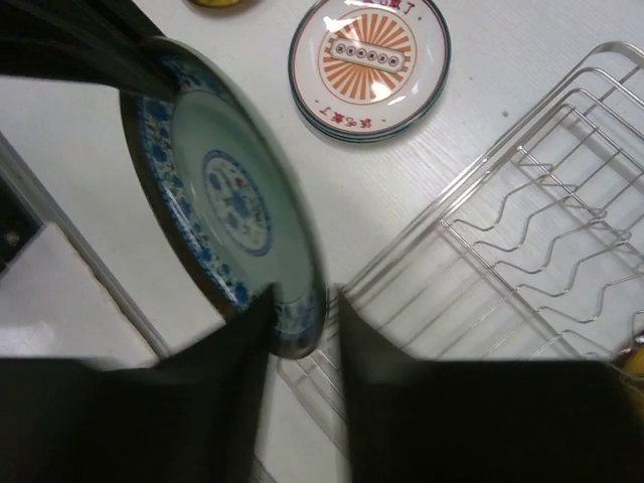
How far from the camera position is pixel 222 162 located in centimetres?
18.7

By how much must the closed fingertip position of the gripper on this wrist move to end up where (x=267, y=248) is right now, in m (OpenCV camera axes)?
(-0.021, -0.016, 0.045)

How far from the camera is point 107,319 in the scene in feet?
1.692

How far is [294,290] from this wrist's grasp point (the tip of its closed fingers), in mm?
42

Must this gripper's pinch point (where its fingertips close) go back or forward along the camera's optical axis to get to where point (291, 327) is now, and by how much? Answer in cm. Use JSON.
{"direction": "forward", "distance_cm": 4.8}

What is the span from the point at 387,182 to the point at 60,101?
0.476 m

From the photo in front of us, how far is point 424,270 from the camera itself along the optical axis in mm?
440

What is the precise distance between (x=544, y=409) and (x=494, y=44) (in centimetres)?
48.5

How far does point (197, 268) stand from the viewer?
0.242m

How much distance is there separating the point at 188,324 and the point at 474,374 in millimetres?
80

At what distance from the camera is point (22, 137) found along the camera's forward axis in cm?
56.4

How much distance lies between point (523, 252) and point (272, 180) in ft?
1.145

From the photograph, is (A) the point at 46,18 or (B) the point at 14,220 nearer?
(A) the point at 46,18

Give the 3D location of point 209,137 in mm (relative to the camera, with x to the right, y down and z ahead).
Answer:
(-53, -52, 185)

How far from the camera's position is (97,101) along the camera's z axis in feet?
1.770

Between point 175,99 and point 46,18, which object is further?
point 175,99

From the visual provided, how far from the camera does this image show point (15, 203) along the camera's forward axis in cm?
55.2

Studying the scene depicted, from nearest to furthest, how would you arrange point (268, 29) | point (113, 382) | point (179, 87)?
1. point (113, 382)
2. point (179, 87)
3. point (268, 29)

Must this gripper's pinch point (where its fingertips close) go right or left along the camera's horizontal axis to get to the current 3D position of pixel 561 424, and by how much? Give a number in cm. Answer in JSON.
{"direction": "right", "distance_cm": 3.7}

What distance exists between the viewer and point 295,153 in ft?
1.564

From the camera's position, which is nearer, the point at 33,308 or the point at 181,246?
the point at 181,246

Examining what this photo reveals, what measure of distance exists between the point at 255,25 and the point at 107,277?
0.381 metres

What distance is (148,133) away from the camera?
0.204 m

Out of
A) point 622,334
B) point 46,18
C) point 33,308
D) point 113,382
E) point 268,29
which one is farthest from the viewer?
point 33,308

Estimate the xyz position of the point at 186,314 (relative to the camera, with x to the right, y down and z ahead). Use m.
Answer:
(-0.040, 0.019, 0.115)

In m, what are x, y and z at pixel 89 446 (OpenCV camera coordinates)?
(-0.040, 0.034, 0.067)

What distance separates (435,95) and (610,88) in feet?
0.597
